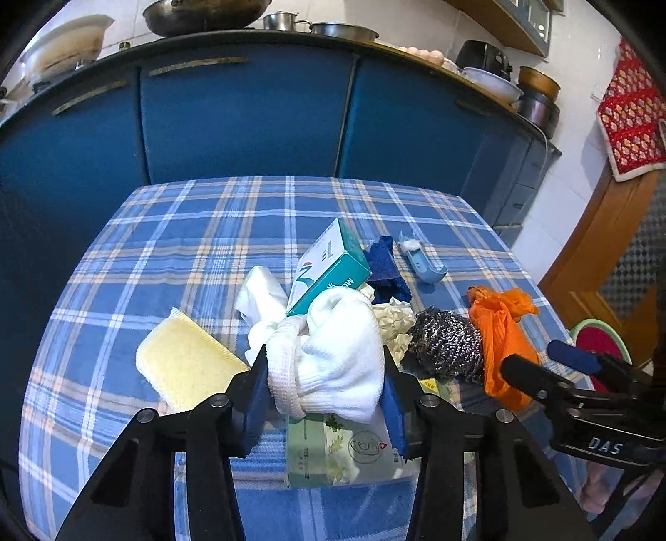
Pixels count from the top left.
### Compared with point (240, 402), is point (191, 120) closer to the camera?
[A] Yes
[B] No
[B]

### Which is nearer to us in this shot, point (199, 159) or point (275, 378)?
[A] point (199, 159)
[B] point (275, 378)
[B]

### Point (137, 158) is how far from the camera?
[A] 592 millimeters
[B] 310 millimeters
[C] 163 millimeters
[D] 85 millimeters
[B]

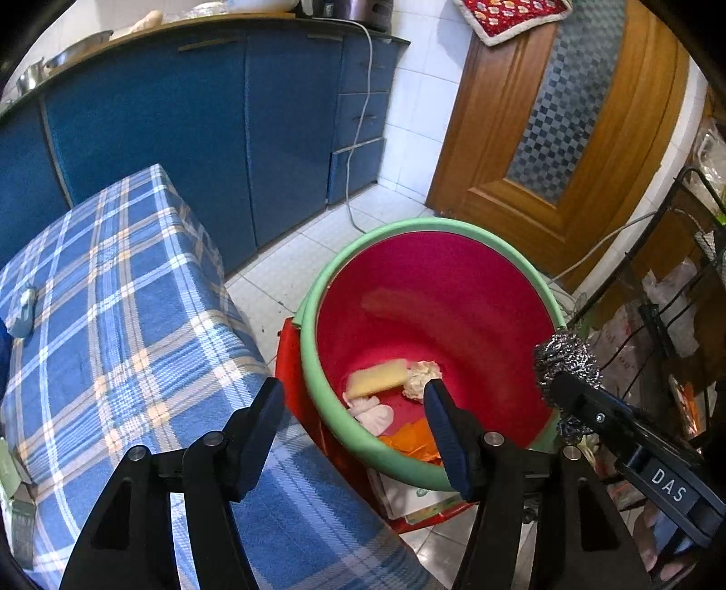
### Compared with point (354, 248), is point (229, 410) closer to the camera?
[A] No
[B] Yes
[B]

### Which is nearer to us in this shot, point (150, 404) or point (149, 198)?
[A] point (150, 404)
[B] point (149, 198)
[A]

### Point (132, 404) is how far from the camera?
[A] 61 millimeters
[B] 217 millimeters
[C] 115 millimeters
[C]

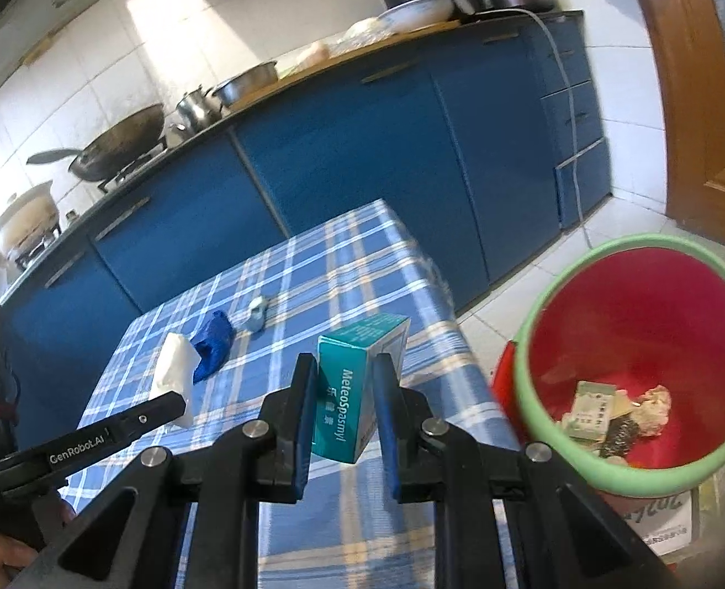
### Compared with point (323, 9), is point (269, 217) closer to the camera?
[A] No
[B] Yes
[B]

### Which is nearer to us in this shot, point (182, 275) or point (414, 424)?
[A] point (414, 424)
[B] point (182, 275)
[A]

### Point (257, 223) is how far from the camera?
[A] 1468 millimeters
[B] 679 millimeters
[B]

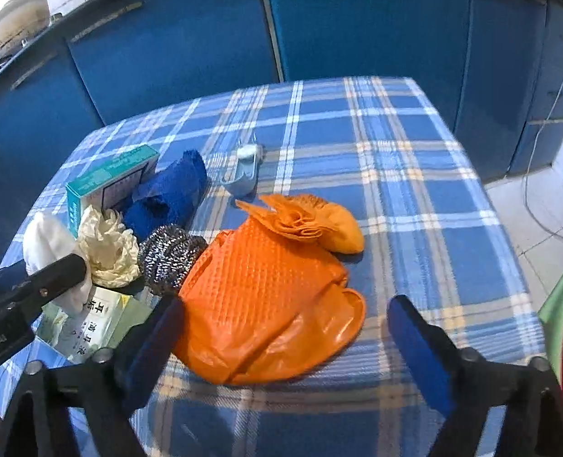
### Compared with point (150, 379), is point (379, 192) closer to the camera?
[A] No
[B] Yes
[A]

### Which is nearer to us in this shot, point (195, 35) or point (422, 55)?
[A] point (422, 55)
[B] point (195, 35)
[B]

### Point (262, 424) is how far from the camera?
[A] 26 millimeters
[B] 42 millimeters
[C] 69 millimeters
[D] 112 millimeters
[D]

